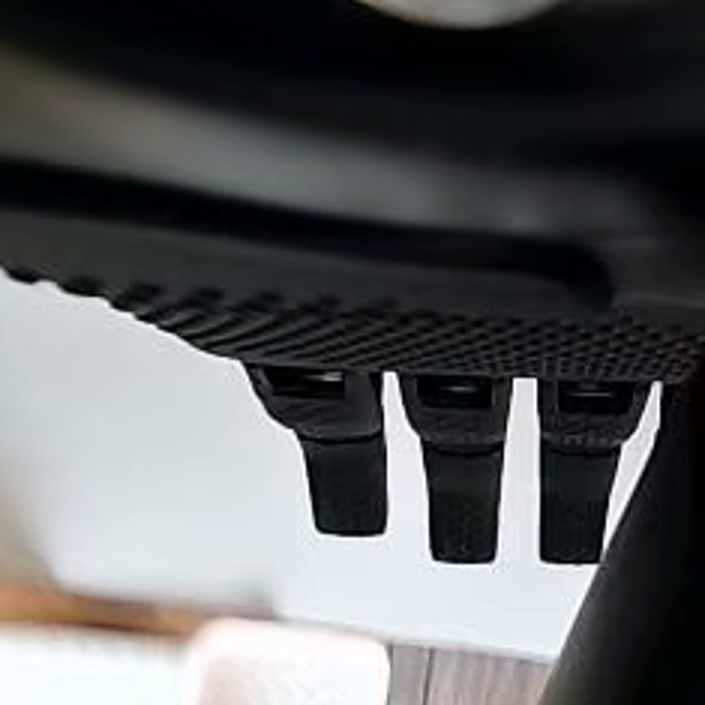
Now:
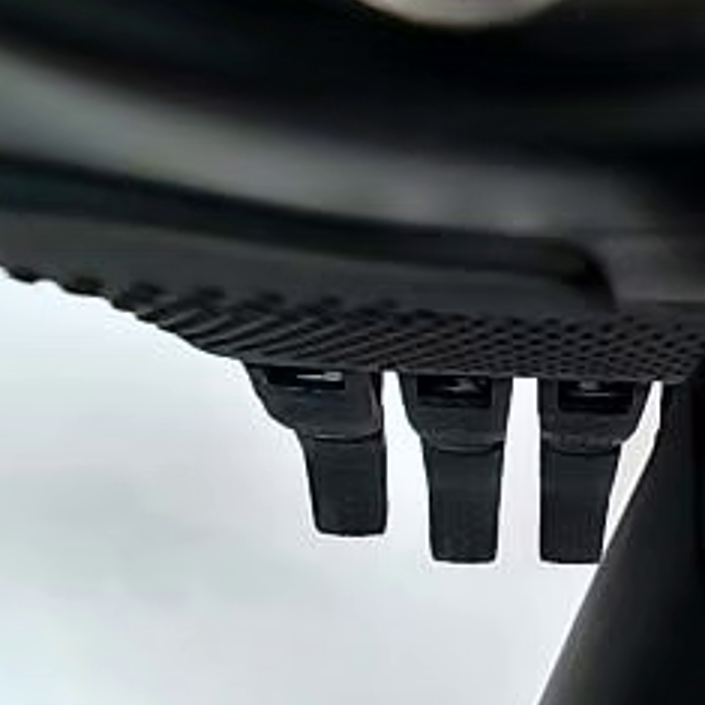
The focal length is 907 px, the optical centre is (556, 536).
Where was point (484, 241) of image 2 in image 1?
on the gripper
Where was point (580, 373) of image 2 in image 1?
on the gripper
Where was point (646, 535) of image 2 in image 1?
on the gripper
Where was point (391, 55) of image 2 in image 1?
on the gripper
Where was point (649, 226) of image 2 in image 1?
on the gripper
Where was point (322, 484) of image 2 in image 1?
on the gripper
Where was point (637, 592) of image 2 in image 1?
on the gripper
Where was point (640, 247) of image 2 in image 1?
on the gripper
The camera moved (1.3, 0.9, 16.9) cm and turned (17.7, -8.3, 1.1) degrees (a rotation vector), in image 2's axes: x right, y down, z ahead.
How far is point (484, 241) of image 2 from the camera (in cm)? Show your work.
Match in image 1: it moves with the camera, so can't triangulate
Depth ≈ 5.8 cm
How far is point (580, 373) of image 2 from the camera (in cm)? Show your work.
Match in image 1: it moves with the camera, so can't triangulate
Depth ≈ 8.8 cm
